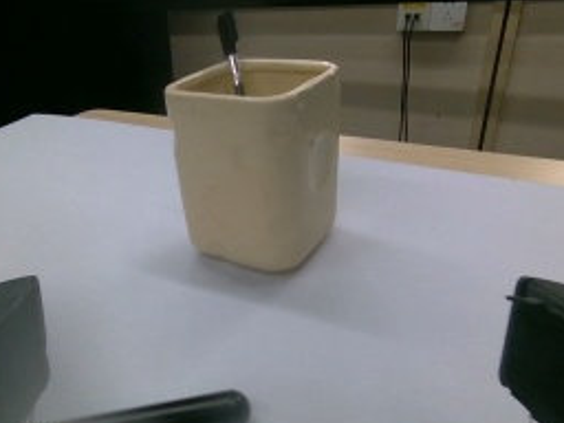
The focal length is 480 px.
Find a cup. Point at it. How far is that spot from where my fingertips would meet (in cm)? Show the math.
Where the fingertips would meet: pixel (266, 289), depth ≈ 11.2 cm
Cup: pixel (256, 142), depth ≈ 24.2 cm
Ahead = object depth − fingertip depth = 24.2 − 11.2 = 13.0 cm
Right of the fingertips ≈ 0.5 cm
Down from the fingertips ≈ -6.7 cm
Total distance = √(ahead² + right² + down²) = √(13.0² + 0.5² + (-6.7)²) = 14.6 cm
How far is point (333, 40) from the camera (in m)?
1.420
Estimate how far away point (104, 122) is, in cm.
59.2
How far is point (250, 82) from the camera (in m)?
0.310
